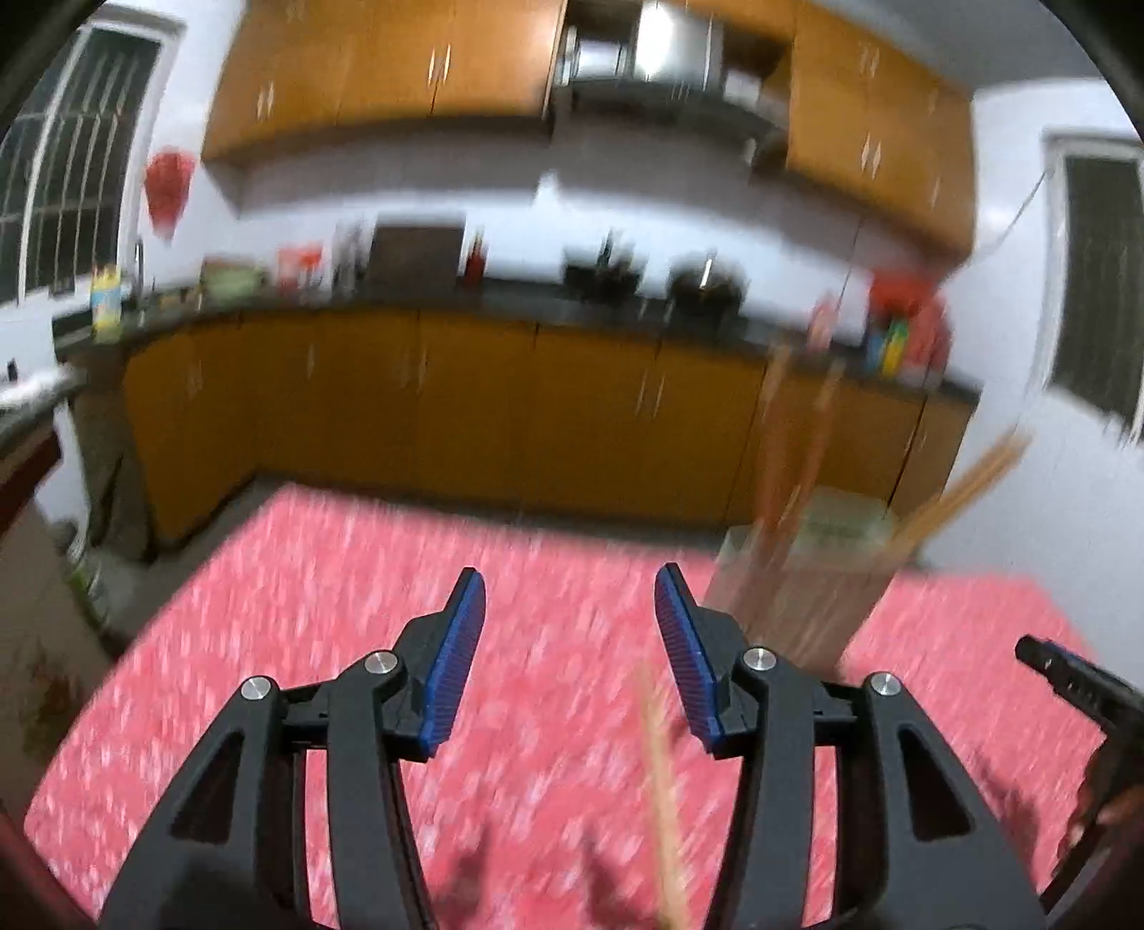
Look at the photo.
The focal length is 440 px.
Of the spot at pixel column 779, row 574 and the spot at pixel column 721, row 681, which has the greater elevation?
spot at pixel column 721, row 681
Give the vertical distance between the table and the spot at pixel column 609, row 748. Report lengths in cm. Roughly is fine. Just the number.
0
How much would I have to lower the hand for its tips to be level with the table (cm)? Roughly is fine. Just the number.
19
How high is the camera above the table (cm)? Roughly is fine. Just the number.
28
